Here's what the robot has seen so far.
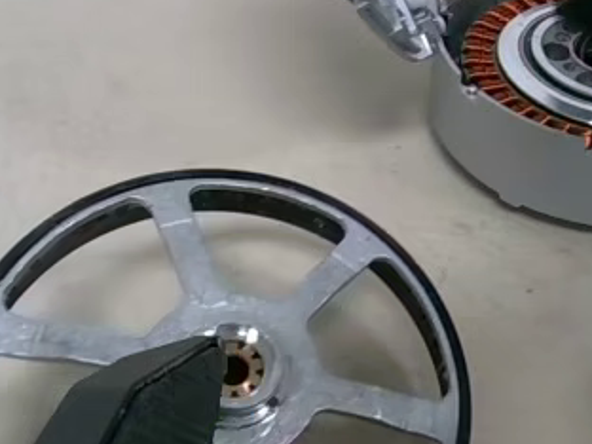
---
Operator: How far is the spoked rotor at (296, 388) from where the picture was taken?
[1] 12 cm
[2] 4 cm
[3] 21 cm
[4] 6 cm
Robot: [1] 12 cm
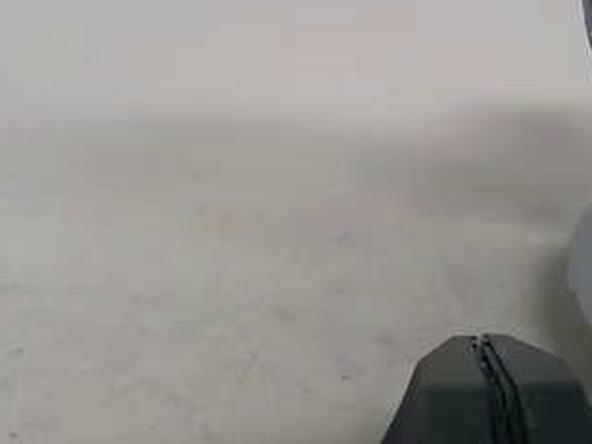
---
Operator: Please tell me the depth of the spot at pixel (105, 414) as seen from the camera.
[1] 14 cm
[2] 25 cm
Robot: [1] 14 cm
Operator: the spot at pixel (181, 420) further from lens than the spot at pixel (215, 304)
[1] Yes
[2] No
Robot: [2] No
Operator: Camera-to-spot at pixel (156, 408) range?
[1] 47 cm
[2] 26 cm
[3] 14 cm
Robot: [3] 14 cm
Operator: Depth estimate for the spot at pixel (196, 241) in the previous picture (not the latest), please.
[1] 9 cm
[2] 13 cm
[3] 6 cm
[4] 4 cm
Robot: [2] 13 cm
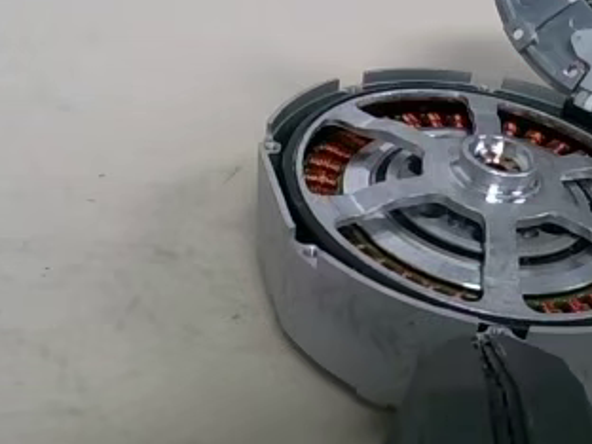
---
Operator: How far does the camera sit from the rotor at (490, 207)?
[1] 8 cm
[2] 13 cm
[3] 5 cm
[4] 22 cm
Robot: [2] 13 cm
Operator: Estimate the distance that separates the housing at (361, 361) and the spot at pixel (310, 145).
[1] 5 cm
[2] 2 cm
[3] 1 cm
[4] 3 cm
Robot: [1] 5 cm
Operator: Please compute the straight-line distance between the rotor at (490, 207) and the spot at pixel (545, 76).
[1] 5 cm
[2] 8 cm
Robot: [1] 5 cm
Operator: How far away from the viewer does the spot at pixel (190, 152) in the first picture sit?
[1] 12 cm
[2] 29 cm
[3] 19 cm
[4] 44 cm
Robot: [3] 19 cm
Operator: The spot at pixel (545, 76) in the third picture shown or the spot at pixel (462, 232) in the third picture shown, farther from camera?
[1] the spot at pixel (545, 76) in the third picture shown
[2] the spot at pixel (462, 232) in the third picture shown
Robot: [1] the spot at pixel (545, 76) in the third picture shown
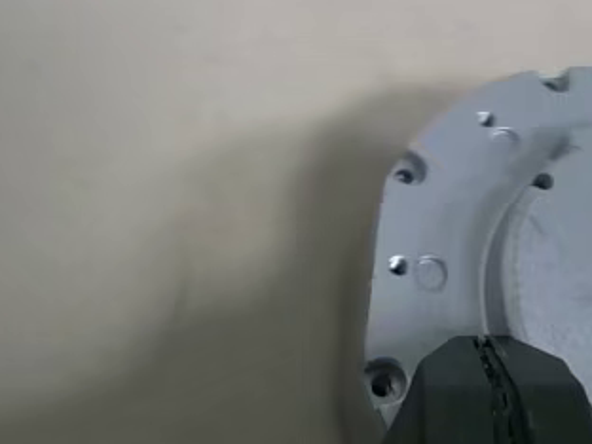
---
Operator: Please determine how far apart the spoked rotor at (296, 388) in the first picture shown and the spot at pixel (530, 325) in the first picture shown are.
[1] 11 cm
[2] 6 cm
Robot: [2] 6 cm
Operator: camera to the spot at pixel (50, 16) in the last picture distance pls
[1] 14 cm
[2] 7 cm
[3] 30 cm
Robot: [1] 14 cm
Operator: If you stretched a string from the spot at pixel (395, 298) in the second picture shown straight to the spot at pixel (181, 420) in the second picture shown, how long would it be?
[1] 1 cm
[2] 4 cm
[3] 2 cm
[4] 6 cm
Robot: [4] 6 cm
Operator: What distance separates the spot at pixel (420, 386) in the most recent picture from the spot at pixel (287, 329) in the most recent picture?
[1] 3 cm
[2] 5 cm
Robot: [2] 5 cm
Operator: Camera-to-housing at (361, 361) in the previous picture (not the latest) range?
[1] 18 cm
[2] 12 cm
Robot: [2] 12 cm
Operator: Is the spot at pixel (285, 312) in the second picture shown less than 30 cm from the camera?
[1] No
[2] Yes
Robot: [2] Yes
